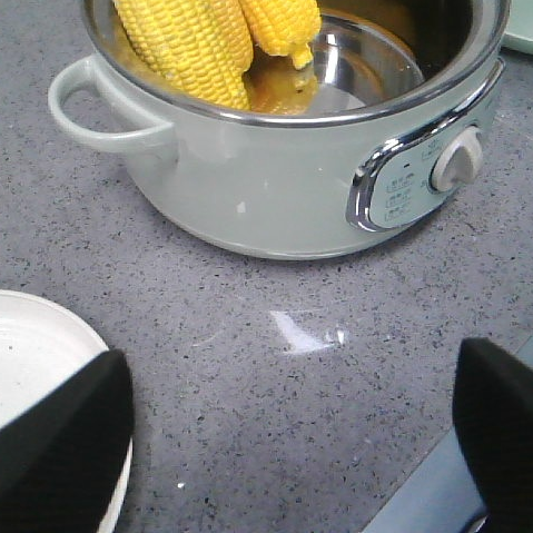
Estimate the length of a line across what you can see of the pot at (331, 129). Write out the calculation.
True size ≈ 22.4 cm
Edges: (61, 129), (487, 129)
Size in the image = 487 − 61 = 426 px
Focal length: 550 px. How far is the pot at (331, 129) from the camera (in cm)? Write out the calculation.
Distance = focal length × true size ÷ size in the image = 550 × 22.4 ÷ 426 = 28.9 cm
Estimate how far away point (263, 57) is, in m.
0.375
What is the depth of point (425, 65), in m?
0.372
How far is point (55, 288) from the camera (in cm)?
35.9
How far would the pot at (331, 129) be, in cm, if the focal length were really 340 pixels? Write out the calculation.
Distance = focal length × true size ÷ size in the image = 340 × 22.4 ÷ 426 = 17.9 cm
